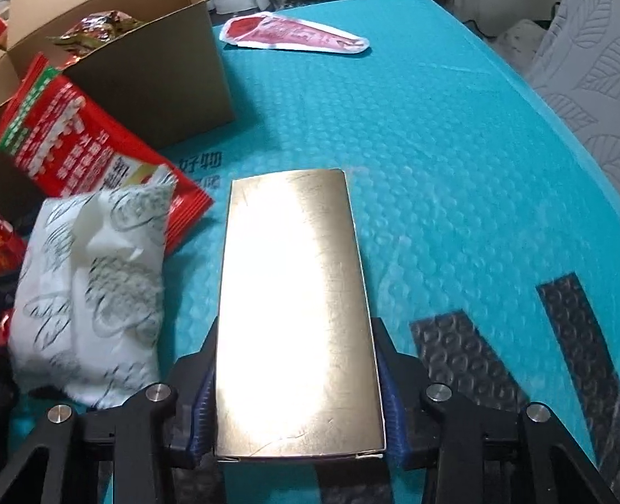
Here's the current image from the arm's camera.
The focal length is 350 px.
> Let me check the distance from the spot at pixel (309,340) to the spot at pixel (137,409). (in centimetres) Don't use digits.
five centimetres
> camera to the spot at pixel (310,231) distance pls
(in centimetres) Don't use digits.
eleven centimetres
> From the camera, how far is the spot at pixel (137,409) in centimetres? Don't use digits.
seven centimetres
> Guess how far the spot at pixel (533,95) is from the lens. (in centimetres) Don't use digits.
nineteen centimetres
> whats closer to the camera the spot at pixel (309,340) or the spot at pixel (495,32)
the spot at pixel (309,340)
